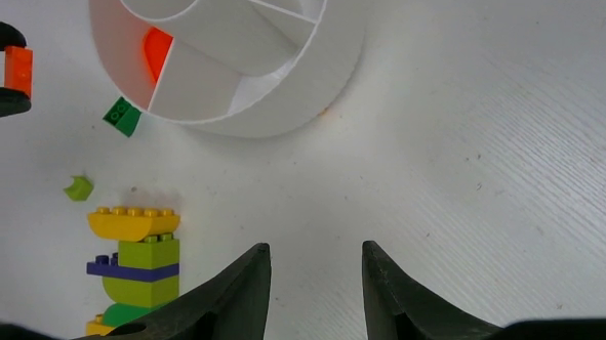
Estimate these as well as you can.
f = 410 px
Quick check: is the lime brick near [137, 293] within 30 centimeters of the fingertips on the gripper, as the crow flies? Return JSON.

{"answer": true}

Moving the lime brick near [137, 293] toward the small green brick near [121, 116]: up or down, as seen in the picture? Return JSON.

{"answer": "up"}

which way from the small green brick near [121, 116] is the gripper in the image, left or right? Return JSON.

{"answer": "right"}

